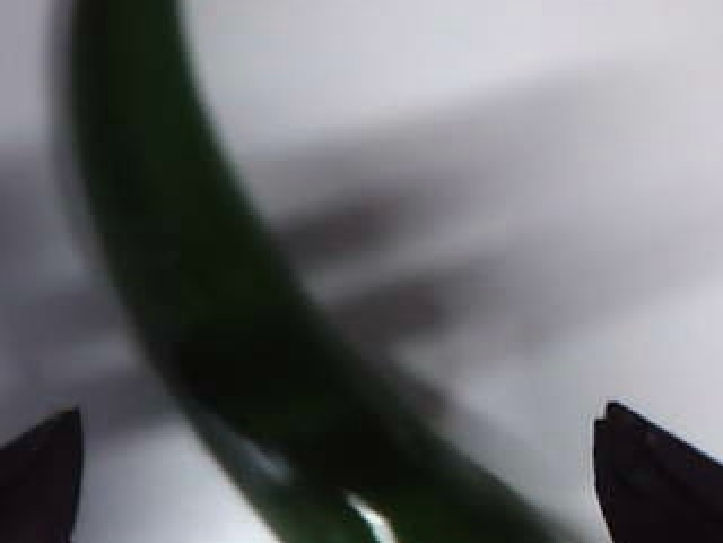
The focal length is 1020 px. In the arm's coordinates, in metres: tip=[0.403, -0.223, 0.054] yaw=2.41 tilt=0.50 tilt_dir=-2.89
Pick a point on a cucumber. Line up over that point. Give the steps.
Cucumber: at (281, 412)
Spot straight below the gripper: (330, 436)
Gap right in the image ≈ -0.007 m
Gap up in the image ≈ 0.003 m
Image right, in the arm's axes = (cos(yaw), sin(yaw)) = (cos(2.41), sin(2.41)) = (-0.744, 0.668)
Image up, in the arm's axes = (-sin(yaw), cos(yaw)) = (-0.668, -0.744)
Move = gap right * image right + gap up * image up = -0.007 * (-0.744, 0.668) + 0.003 * (-0.668, -0.744) = (0.003, -0.007) m
Goal = tip + move = (0.403, -0.223) + (0.003, -0.007) = (0.406, -0.230) m
Distance to move = sqrt(0.003^2 + (-0.007)^2) = 0.008 m
Lined up to begin with (within 0.02 m)? 0.008 < 0.02, so yes
